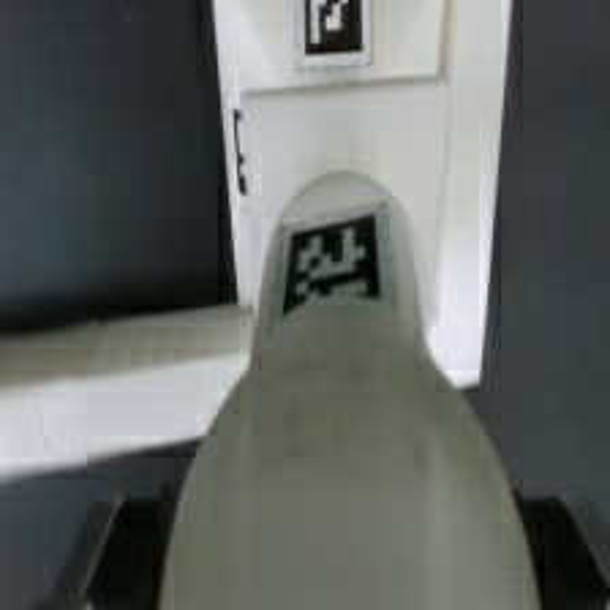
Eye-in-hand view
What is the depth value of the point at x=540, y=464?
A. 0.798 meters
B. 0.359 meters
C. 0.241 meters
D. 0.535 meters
C. 0.241 meters
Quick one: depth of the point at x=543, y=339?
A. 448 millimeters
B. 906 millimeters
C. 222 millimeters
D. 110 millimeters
C. 222 millimeters
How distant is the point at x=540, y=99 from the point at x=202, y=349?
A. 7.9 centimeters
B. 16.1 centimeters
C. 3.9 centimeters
B. 16.1 centimeters
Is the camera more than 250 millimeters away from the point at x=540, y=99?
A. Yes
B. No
B. No
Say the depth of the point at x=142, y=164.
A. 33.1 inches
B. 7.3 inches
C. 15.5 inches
B. 7.3 inches
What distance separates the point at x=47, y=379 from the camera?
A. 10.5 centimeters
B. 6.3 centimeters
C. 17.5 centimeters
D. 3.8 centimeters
C. 17.5 centimeters
